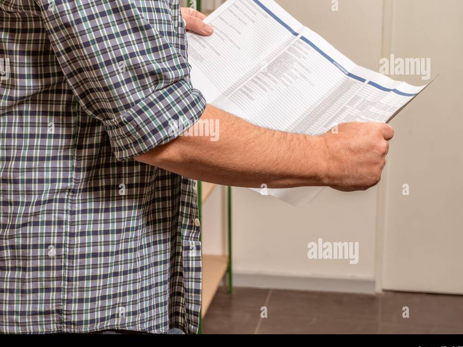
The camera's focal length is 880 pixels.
Measure the white paper document located at x=286, y=75 to the spot at x=169, y=193, straight line.
23.2 cm.
Estimate the distance between the camera and the white paper document.
120.4 cm.
Does the spot at x=309, y=179 fall at a range of less than 200 cm from the camera? (Y/N)
Y.
